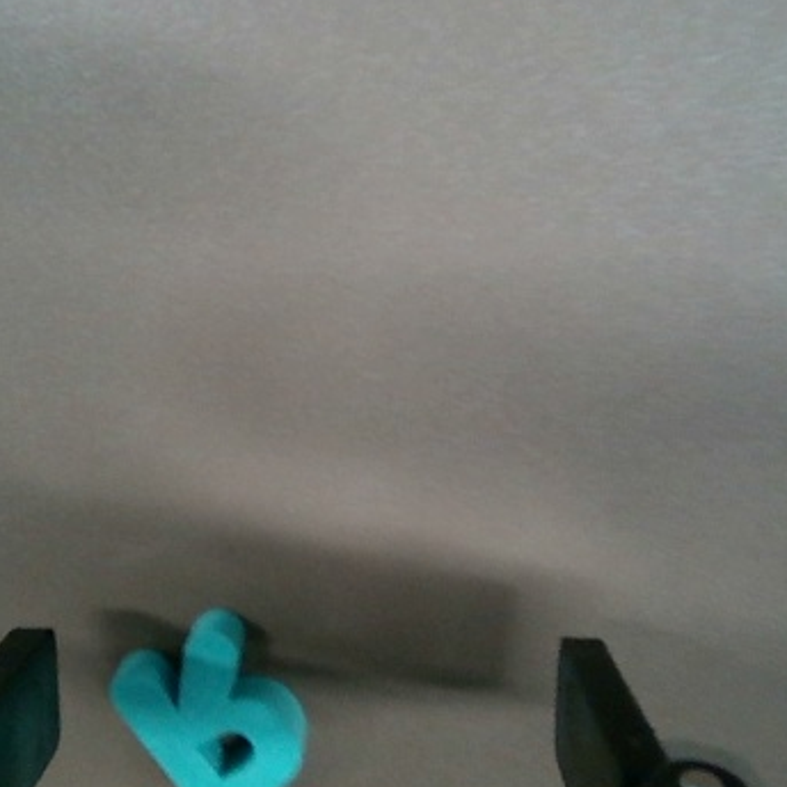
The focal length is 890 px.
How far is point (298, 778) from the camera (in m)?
0.16
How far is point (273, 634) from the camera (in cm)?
15.7
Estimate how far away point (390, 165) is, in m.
0.14
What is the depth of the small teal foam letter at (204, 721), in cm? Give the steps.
Physical size ≈ 2.4 cm
Opposite edges: (151, 759), (270, 677)
Apparent size = √((270 - 151)² + (759 - 677)²) = 145 px
Depth = focal length × physical size / apparent size = 890 × 2.4 / 145 = 14.7 cm
